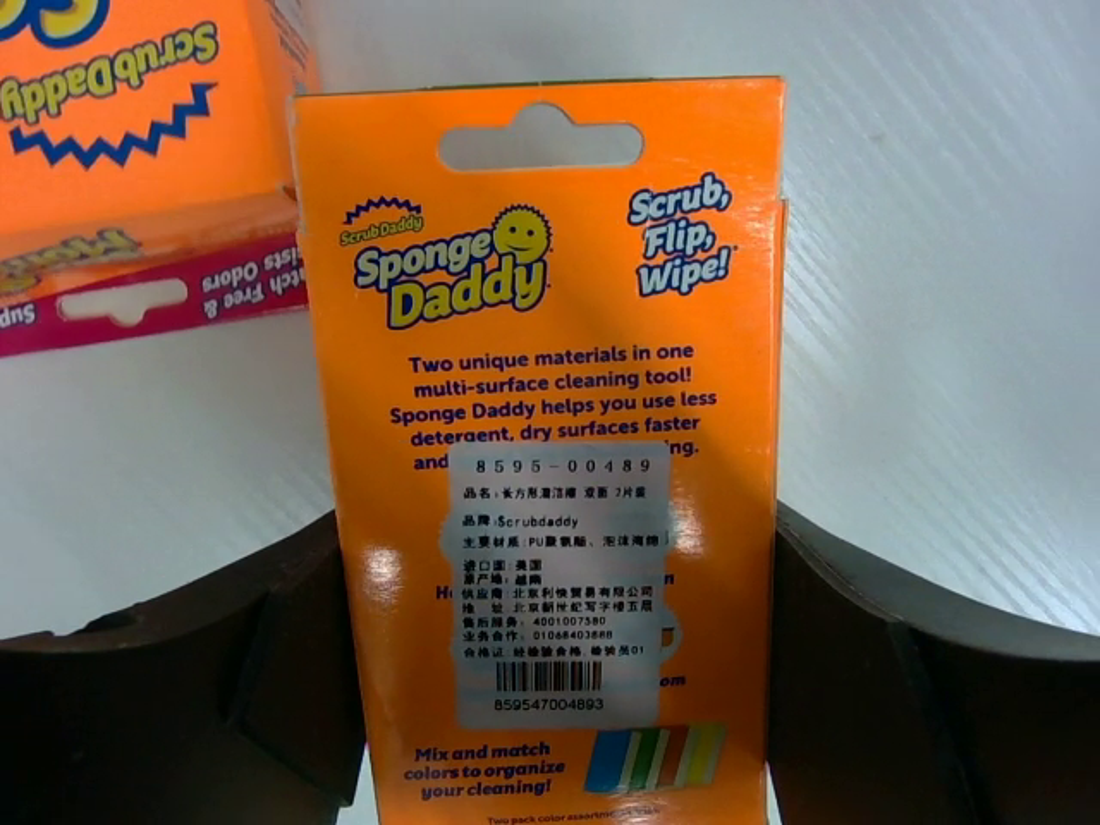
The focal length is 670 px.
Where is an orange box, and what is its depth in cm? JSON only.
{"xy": [547, 342], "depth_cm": 9.9}
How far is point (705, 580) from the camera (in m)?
0.107
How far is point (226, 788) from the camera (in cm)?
7.5
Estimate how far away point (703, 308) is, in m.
0.099
